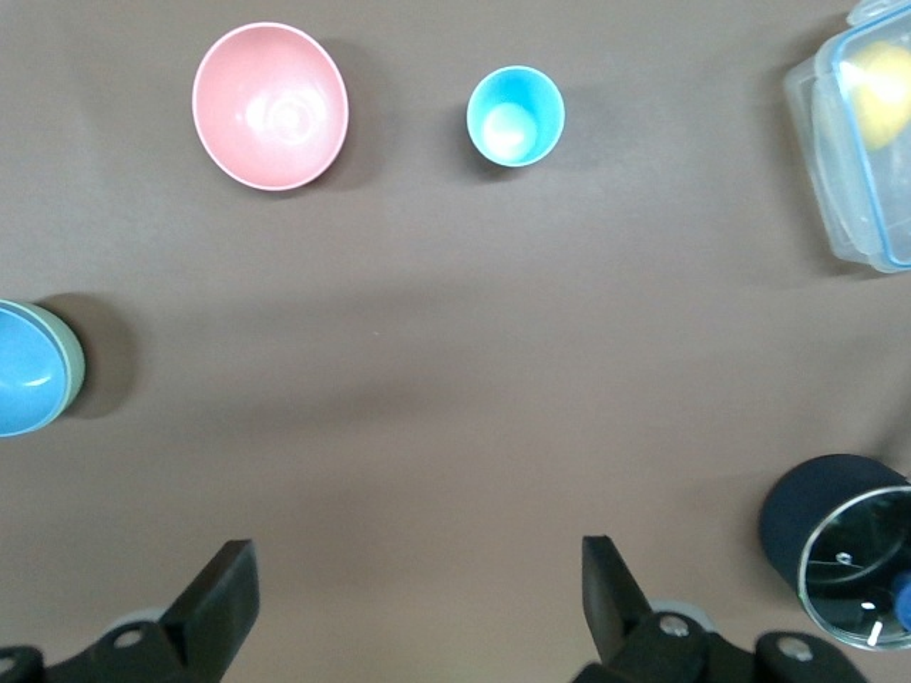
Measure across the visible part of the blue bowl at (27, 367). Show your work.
Real size ≈ 11.6 cm
Opposite edges: (42, 308), (42, 427)
Size in the image = 427 − 308 = 119 px
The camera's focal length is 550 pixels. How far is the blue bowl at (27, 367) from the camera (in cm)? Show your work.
Distance from the camera = focal length × real size ÷ size in the image = 550 × 11.6 ÷ 119 = 53.6 cm
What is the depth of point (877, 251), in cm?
47.5
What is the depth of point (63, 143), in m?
0.531
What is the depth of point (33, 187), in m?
0.540
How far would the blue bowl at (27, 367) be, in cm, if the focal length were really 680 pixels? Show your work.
Distance from the camera = focal length × real size ÷ size in the image = 680 × 11.6 ÷ 119 = 66.3 cm
